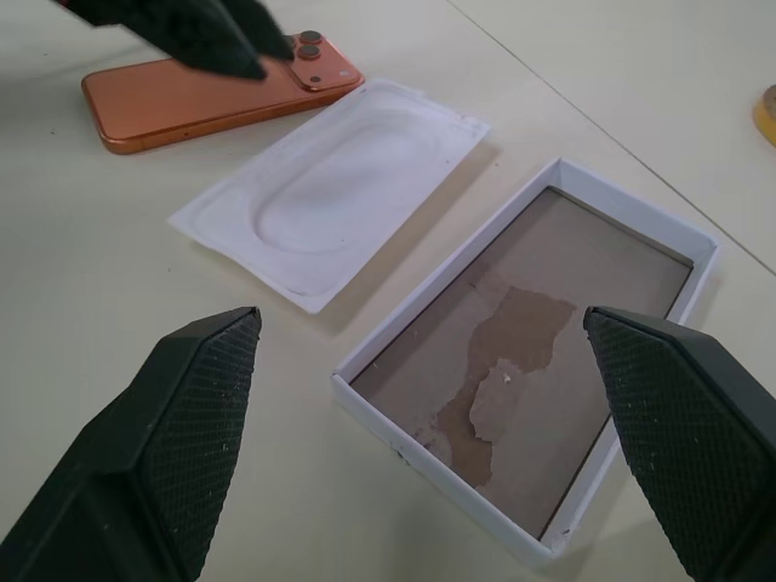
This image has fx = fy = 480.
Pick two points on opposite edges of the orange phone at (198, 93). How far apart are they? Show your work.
Real size ≈ 15.7 cm
Edge pixels: (94, 117), (348, 60)
Apparent size = sqrt((348 - 94)^2 + (117 - 60)^2) = 260 px
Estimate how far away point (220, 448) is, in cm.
7.7
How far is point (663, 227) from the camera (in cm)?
25.9
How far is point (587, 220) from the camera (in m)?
0.272
